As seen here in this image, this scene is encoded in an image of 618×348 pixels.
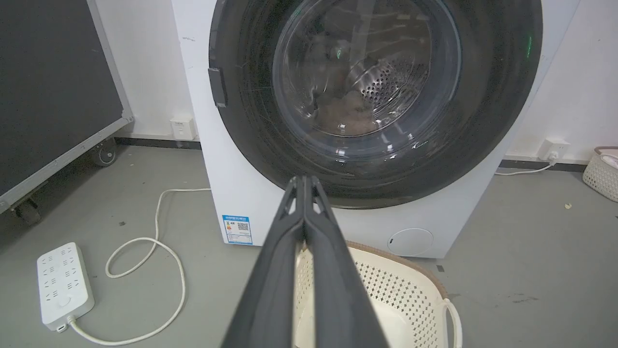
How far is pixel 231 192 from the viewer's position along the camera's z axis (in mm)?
555

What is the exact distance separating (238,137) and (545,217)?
3.571 feet

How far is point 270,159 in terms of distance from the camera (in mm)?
459

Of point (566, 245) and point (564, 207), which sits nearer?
point (566, 245)

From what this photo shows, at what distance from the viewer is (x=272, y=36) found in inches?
14.67

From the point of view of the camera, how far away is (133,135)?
113.9 centimetres

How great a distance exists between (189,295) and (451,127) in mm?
678

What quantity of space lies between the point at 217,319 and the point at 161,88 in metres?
0.936

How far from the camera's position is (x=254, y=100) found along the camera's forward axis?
0.412 metres

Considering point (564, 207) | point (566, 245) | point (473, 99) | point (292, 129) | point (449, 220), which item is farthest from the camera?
point (564, 207)

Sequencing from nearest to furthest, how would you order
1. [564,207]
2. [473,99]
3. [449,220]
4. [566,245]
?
1. [473,99]
2. [449,220]
3. [566,245]
4. [564,207]

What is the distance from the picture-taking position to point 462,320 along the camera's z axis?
54.0cm

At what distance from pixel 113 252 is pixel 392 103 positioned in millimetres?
841

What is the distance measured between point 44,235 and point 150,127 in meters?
0.588

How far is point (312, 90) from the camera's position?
45.1cm

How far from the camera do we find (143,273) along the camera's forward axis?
2.028 feet

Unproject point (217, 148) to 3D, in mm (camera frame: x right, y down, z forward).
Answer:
(-186, -42, 488)

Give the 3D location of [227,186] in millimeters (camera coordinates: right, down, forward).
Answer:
(-184, 42, 545)

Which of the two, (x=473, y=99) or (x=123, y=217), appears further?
(x=123, y=217)

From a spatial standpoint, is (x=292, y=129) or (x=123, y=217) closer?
(x=292, y=129)

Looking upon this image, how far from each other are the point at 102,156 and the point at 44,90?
1.222ft

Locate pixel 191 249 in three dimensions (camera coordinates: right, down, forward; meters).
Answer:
(-0.336, 0.233, 0.682)

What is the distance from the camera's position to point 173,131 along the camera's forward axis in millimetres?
1092
